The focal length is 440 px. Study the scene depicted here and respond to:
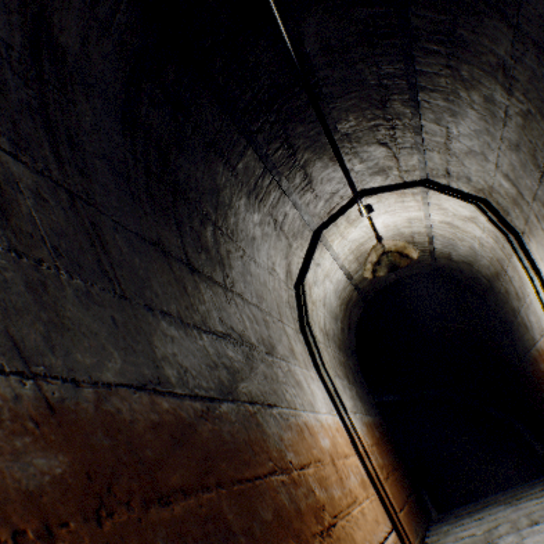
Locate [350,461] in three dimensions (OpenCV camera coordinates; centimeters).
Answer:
(55, 125, 320)

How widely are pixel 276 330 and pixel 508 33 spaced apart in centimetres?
196

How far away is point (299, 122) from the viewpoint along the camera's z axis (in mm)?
2230

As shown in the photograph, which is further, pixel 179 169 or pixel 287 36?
pixel 179 169

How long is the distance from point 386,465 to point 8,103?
4.37 meters

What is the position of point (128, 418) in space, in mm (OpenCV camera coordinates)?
(-358, 356, 1208)

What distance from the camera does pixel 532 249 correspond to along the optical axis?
286 centimetres

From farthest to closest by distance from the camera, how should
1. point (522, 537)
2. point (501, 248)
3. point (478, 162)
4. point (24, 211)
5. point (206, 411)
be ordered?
point (522, 537) → point (501, 248) → point (478, 162) → point (206, 411) → point (24, 211)

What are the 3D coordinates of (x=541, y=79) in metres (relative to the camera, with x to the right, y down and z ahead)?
(1.10, -0.78, 1.65)

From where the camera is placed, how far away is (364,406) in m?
4.70

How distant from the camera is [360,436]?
11.6ft

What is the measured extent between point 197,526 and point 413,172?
238 cm

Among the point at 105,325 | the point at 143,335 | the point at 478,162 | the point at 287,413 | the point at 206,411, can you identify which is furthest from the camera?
the point at 478,162

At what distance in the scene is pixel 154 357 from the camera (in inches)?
56.0

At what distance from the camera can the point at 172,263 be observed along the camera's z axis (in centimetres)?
176

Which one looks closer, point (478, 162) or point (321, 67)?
point (321, 67)

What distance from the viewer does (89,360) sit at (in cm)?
115

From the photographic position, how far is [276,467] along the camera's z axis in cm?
197

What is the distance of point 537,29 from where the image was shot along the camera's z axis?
147 cm

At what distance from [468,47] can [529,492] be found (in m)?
4.95

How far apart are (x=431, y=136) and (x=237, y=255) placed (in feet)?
4.35

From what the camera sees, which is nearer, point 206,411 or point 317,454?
point 206,411

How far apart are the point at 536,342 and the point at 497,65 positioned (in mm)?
2989
